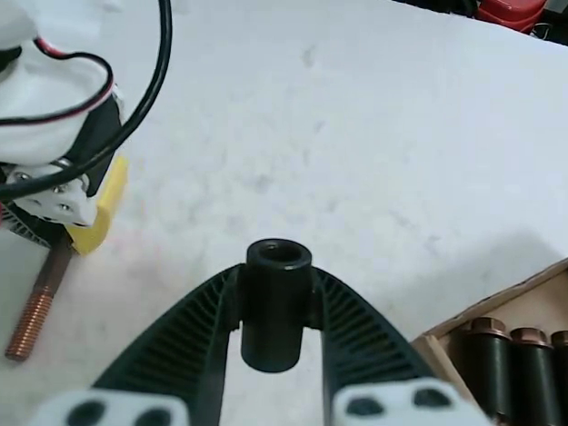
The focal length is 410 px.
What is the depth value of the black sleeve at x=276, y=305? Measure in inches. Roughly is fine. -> 5 inches
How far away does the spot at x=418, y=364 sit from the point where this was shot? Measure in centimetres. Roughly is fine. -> 9 centimetres
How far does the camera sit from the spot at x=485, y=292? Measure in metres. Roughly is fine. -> 0.23 metres
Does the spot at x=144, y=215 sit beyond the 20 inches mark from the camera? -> no
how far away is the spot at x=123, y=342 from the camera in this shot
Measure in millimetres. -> 184 millimetres
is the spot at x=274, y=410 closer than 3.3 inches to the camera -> no
